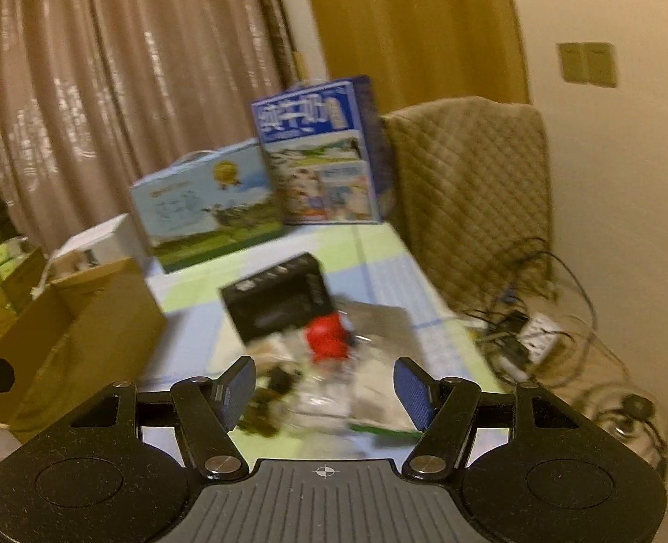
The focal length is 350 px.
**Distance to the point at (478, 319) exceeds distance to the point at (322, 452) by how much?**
510 mm

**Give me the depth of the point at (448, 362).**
341 mm

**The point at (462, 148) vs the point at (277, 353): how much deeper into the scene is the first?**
316 mm

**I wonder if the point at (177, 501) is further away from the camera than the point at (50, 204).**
no

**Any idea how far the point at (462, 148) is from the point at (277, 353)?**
595 mm

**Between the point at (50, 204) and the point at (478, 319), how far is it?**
2025 mm

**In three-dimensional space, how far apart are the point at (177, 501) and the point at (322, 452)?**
269 mm

